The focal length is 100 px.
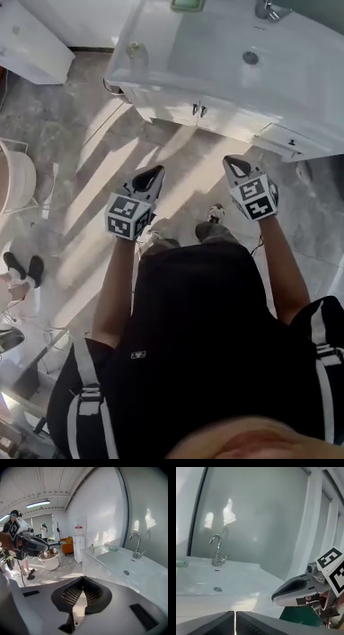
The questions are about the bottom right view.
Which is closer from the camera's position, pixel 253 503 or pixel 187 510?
pixel 187 510

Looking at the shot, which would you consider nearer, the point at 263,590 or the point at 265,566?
the point at 263,590

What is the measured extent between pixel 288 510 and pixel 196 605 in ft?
5.004

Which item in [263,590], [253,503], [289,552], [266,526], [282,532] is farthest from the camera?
[289,552]

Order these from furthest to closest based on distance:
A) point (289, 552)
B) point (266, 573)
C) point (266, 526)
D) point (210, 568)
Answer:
1. point (289, 552)
2. point (266, 526)
3. point (266, 573)
4. point (210, 568)

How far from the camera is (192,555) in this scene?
0.812m

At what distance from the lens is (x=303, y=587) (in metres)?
0.241

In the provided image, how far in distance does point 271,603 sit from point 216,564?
1.733 ft

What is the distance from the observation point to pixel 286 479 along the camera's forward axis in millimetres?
1333

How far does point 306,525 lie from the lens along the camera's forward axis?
163.7 centimetres

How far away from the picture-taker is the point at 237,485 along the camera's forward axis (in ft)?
3.144

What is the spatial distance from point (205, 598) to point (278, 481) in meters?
1.532

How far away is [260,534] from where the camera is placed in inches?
48.43

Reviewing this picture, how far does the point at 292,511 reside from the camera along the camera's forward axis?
4.903ft

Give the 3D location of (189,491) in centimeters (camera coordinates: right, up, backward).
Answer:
(-50.5, 48.2, -59.5)

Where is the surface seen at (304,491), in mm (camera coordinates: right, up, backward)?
(774, 982, -1613)

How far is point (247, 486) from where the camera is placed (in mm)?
1028

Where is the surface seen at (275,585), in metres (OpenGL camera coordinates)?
(0.124, -0.254, -0.746)

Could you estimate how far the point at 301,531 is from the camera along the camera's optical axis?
65.84 inches

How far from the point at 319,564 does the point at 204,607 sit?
0.476 metres

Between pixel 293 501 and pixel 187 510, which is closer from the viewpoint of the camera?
pixel 187 510

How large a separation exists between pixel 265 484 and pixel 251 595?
123.1 centimetres

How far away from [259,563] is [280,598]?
41.91 inches
